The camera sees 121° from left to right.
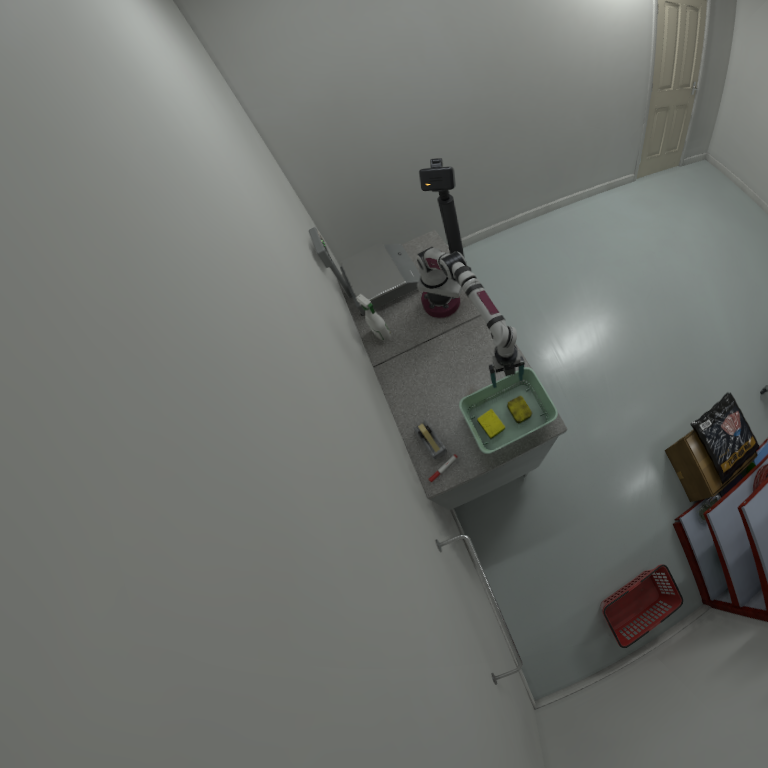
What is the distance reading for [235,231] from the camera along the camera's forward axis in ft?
1.812

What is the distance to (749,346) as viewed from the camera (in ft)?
5.673

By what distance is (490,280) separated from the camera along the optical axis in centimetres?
258.4

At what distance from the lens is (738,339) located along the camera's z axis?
178.2cm

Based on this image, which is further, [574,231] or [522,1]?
[574,231]

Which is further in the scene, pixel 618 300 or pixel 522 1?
pixel 618 300

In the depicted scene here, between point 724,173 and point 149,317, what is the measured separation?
505.1cm

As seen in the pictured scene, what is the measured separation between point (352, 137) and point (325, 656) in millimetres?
2199

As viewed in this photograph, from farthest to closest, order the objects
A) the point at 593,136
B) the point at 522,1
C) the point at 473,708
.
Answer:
the point at 593,136 > the point at 522,1 > the point at 473,708

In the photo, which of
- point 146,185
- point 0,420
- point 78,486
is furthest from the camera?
point 146,185

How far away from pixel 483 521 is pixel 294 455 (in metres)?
1.839

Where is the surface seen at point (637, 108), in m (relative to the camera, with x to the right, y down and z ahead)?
(2.088, -2.269, 1.850)

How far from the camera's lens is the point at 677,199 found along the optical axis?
2.363 metres

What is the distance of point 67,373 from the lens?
14.9 cm

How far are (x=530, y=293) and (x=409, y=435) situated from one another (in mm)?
1669

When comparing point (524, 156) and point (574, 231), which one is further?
point (574, 231)

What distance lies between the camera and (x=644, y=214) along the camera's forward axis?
2410mm

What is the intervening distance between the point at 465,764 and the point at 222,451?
1.897ft

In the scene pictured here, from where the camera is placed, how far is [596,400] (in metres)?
2.019

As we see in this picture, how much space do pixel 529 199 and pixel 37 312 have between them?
3.119 m

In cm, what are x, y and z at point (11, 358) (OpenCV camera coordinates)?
(-18.4, -1.3, 11.2)

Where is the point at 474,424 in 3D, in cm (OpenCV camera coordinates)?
(33.9, 15.2, 132.8)

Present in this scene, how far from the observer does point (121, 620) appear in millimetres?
114
